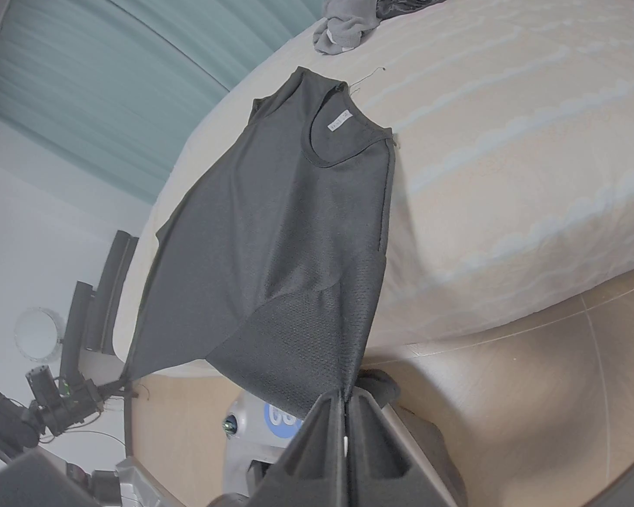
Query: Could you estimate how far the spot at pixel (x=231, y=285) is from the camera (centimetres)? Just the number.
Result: 25.3
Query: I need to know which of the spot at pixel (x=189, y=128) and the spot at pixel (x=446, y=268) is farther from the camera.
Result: spot at pixel (x=189, y=128)
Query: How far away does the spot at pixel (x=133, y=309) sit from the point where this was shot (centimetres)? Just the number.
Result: 58.1
